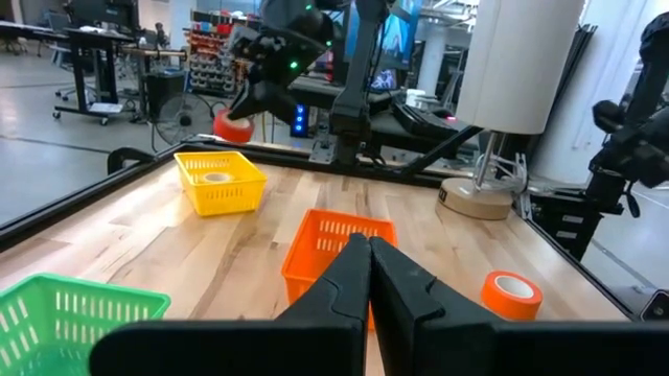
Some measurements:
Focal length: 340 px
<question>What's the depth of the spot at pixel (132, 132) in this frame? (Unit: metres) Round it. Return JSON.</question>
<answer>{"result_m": 2.9}</answer>
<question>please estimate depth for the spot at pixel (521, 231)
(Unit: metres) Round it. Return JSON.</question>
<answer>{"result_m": 0.6}</answer>
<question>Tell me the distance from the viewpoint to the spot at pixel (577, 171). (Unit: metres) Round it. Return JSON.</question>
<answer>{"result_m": 3.1}</answer>
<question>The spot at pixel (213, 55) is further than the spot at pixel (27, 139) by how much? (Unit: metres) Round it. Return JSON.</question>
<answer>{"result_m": 1.2}</answer>
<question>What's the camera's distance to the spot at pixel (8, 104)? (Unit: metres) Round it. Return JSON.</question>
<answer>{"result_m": 3.1}</answer>
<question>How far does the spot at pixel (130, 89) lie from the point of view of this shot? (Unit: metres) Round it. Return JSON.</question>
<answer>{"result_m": 3.4}</answer>
